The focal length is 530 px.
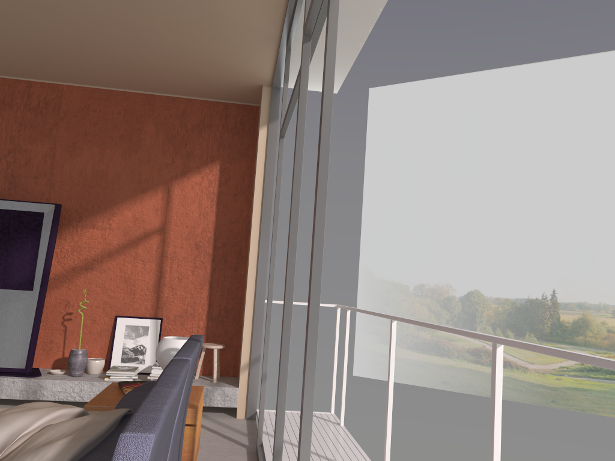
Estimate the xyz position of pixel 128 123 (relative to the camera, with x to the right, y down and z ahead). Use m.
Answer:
(-1.86, -1.12, 5.55)

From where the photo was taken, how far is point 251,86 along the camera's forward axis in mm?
5240

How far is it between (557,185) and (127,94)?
17666 mm

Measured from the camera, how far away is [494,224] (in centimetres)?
2039

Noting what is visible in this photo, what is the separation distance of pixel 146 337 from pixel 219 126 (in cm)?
230

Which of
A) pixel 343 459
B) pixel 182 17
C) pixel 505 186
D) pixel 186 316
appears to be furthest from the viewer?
pixel 505 186

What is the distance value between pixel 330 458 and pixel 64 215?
357 cm

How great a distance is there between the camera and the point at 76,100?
5.50 metres

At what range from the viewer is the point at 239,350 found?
548 centimetres

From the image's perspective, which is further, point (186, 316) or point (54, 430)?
point (186, 316)

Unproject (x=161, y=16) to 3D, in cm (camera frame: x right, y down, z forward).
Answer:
(-109, -160, 397)

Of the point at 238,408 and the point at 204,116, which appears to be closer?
the point at 238,408

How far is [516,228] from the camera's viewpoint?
65.5ft

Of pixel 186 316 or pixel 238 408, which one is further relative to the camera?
pixel 186 316

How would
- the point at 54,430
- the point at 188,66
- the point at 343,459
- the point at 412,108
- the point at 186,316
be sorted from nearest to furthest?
1. the point at 54,430
2. the point at 343,459
3. the point at 188,66
4. the point at 186,316
5. the point at 412,108

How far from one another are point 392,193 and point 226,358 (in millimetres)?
18129

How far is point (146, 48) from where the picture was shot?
4.55m

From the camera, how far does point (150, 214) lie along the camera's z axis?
5.49m

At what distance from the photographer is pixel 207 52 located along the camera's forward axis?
454 centimetres

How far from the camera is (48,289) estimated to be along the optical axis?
5.28 meters

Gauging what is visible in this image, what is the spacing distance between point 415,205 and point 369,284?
389cm

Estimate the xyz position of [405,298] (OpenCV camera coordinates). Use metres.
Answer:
(4.01, 2.78, 21.90)

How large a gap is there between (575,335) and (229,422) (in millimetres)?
17150
